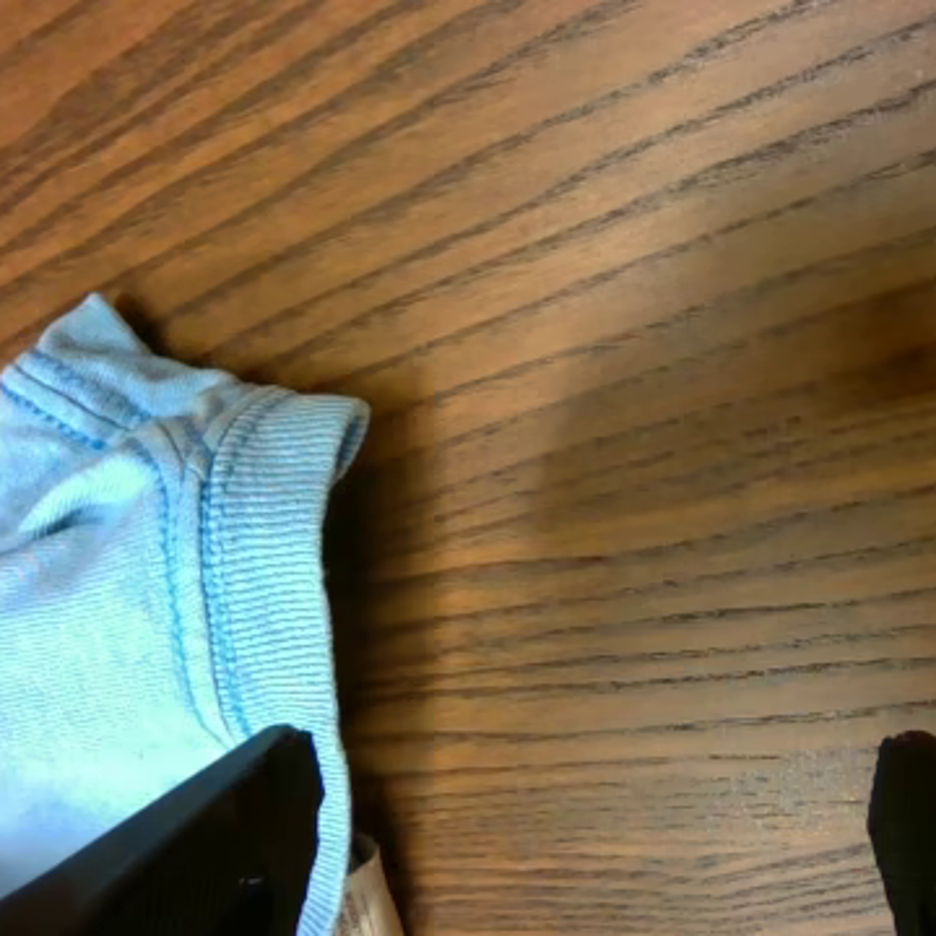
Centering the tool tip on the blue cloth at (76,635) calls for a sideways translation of 9.3 centimetres to the left.
